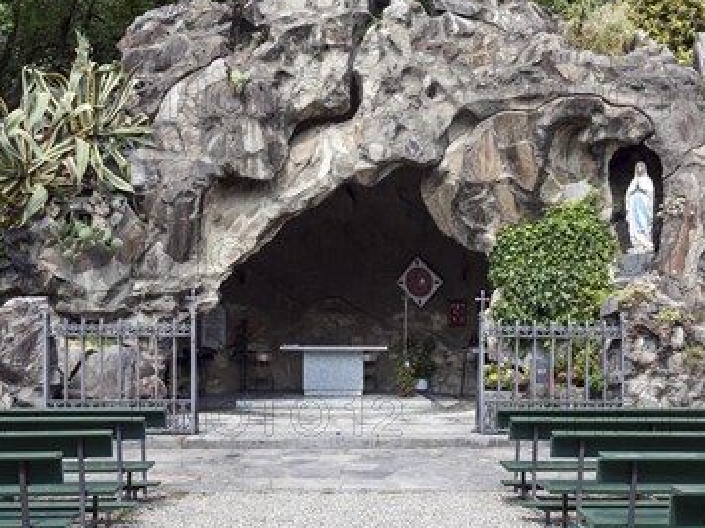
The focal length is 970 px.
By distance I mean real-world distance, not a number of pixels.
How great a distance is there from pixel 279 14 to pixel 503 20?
3.88 meters

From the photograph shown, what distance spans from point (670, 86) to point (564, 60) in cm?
180

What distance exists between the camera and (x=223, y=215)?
16.8 m

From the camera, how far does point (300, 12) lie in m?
16.9

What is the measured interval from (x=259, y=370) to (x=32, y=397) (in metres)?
8.64

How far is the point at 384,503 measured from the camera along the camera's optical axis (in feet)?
29.8

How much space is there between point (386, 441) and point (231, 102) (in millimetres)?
6555

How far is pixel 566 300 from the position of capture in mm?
16007

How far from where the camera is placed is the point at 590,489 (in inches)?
307

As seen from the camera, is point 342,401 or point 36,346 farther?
point 342,401

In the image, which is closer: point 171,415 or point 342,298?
point 171,415

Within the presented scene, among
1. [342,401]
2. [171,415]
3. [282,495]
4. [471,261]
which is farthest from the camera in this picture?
[471,261]

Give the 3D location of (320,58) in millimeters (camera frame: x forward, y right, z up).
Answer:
(16772, -547, 3495)

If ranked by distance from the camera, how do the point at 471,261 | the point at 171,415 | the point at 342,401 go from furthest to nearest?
the point at 471,261 > the point at 342,401 > the point at 171,415

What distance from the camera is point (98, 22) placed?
2316cm

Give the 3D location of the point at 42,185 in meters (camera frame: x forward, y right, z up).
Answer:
(15.18, -4.85, 1.23)

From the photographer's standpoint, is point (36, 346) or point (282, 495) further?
point (36, 346)

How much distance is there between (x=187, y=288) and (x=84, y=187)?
235 centimetres

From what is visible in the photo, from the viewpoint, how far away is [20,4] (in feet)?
70.0

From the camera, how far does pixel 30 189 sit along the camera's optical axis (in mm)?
15338

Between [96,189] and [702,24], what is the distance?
16373mm

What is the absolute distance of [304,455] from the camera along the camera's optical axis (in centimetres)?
1211

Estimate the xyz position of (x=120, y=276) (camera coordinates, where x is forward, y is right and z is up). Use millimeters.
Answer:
(15761, -3783, -211)
